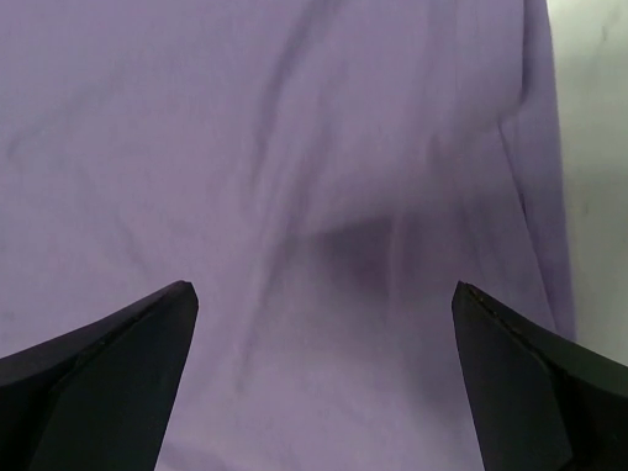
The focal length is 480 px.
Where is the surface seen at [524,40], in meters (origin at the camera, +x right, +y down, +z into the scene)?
(0.068, -0.063, 0.150)

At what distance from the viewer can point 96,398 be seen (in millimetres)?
93

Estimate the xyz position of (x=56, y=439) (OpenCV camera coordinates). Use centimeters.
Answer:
(-4.2, 3.3, 8.0)

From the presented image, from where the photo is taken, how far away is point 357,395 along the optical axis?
0.221 meters

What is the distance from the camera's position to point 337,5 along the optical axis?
0.554 ft

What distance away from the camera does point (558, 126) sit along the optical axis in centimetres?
15.5

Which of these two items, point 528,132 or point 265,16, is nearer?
point 528,132

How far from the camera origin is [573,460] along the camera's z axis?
7.2 centimetres

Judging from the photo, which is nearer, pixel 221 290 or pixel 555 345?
pixel 555 345

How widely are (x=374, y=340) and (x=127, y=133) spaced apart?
143 mm

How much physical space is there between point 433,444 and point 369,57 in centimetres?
16.7

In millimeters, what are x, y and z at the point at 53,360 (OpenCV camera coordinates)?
(-45, 22, 86)

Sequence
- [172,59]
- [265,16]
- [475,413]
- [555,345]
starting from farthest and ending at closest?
[172,59], [265,16], [475,413], [555,345]

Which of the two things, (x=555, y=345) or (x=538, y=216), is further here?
(x=538, y=216)

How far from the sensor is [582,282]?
168 millimetres

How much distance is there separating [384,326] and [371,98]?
0.306ft

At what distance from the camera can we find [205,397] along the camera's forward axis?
25.7 cm

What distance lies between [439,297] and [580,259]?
5.4 centimetres

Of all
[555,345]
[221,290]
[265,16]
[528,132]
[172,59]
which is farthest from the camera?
[221,290]

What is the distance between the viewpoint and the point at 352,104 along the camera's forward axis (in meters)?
0.178

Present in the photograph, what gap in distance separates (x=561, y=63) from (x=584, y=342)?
101mm

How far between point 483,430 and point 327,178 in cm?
10.9

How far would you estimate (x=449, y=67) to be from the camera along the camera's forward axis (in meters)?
0.162
